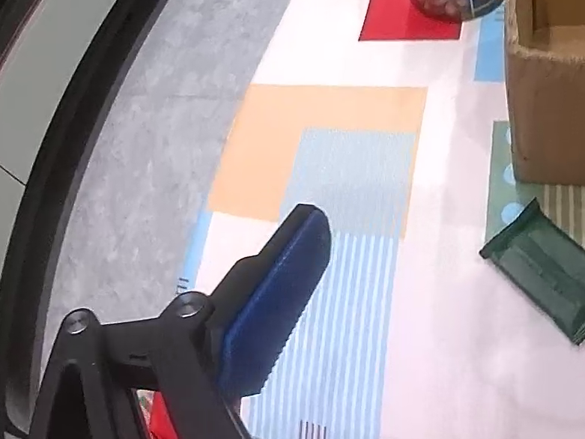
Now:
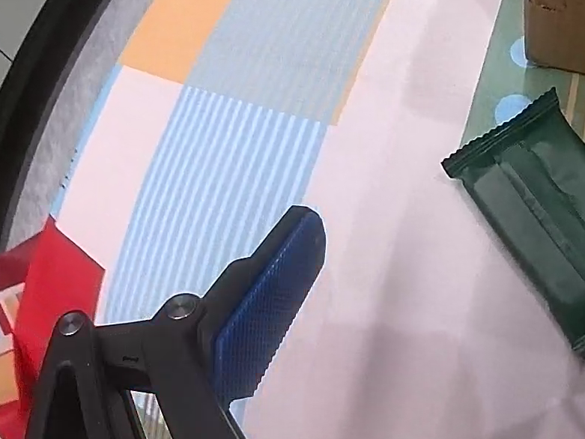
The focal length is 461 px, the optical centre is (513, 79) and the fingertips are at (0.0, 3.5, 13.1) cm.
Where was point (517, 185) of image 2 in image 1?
[523, 257]
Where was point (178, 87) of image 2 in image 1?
[271, 225]
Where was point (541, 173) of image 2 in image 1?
[536, 248]
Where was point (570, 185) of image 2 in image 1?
[554, 252]
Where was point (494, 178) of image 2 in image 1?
[509, 255]
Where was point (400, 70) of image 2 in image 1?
[437, 198]
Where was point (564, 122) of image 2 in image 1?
[545, 217]
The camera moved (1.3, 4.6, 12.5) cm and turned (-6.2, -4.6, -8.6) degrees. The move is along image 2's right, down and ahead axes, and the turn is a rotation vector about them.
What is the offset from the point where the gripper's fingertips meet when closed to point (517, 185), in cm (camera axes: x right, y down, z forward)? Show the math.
Same point in image 1: (523, 257)
Lens distortion: too large to triangulate
Estimated depth ≈ 16.7 cm
Right of the camera = (x - centre x) × depth / focal length = (517 - 513) × 16.7 / 461 = 0.1 cm
Down from the camera = (y - centre y) × depth / focal length = (185 - 79) × 16.7 / 461 = 3.8 cm
From the fingertips = (right, down, depth) - fingertips = (0.1, 3.8, 16.7) - (0.0, 3.5, 13.1) = (0.1, 0.3, 3.6) cm
Would closing now pinch that exact spot? no
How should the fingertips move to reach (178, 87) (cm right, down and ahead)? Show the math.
Same point in image 1: (271, 225)
Lens distortion: too large to triangulate
Estimated depth ≈ 20.4 cm
Right of the camera ≈ -18.4 cm
Down from the camera ≈ 0.4 cm
From the fingertips = (right, down, depth) - fingertips = (-18.4, 0.4, 20.4) - (0.0, 3.5, 13.1) = (-18.4, -3.1, 7.3) cm
Would closing now pinch that exact spot? no
